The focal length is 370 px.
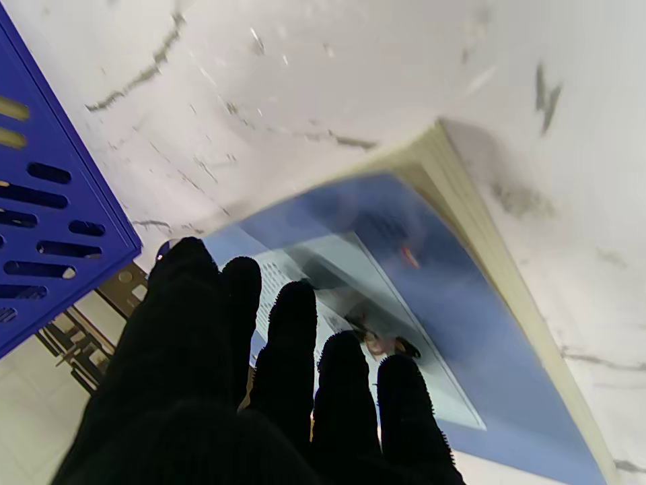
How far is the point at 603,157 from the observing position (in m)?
0.086

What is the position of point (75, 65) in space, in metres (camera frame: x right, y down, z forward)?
(-0.134, -0.096, 0.186)

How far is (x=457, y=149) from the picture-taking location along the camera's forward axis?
0.336 ft

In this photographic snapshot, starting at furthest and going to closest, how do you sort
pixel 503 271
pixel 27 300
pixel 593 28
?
pixel 27 300 > pixel 503 271 > pixel 593 28

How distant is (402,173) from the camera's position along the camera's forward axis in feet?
0.363

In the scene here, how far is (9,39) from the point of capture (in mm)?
199

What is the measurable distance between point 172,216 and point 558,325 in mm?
205

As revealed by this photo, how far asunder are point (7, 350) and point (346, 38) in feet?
0.965

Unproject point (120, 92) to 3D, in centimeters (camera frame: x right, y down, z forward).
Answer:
(-10.3, -7.6, 17.8)

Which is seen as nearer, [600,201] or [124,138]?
[600,201]

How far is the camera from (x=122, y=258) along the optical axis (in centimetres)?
28.3

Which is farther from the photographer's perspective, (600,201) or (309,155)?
(309,155)

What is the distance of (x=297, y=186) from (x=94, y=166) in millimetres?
192

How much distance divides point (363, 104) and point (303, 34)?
2.6cm

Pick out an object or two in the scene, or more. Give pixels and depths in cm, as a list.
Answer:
- cover (455, 317): 13.6 cm

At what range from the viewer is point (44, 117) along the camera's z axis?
0.728ft

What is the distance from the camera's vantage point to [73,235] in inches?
9.82

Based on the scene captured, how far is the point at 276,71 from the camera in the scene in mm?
119
